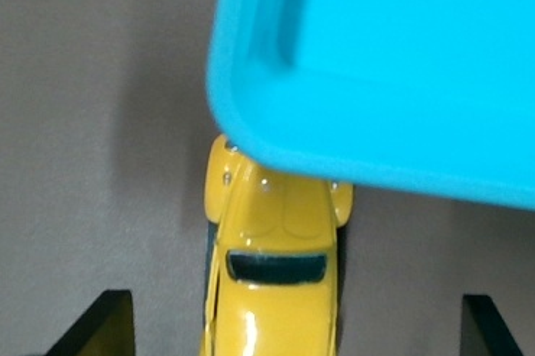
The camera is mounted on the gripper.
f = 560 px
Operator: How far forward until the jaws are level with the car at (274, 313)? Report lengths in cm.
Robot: 0.8 cm
